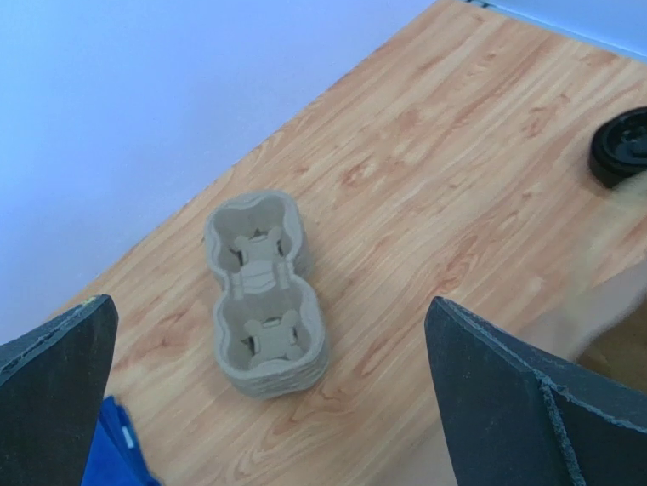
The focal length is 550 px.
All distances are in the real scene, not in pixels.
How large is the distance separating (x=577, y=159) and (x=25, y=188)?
0.631 metres

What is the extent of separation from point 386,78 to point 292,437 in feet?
1.724

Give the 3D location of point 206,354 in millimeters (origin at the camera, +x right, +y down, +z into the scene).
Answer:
(-134, 126, 614)

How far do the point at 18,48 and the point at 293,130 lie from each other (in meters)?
0.387

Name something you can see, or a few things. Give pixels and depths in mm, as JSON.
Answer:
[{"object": "blue cloth", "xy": [111, 476], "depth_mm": 518}, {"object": "loose black lid", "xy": [644, 143], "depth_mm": 620}]

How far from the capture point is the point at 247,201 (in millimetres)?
609

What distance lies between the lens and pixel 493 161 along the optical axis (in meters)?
0.697

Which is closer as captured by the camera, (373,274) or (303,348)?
(303,348)

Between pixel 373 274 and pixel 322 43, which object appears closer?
pixel 373 274

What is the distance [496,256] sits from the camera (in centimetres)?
62.3

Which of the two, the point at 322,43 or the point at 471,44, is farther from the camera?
the point at 471,44

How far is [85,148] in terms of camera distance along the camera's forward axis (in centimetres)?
59.9

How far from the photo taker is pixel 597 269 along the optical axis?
1.950 feet

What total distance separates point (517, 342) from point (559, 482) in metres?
0.034

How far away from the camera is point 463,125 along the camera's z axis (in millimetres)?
739

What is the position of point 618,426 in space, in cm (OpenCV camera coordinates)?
(3.6, 2.3, 7.1)

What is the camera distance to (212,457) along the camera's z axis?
548mm

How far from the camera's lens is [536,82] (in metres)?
0.761
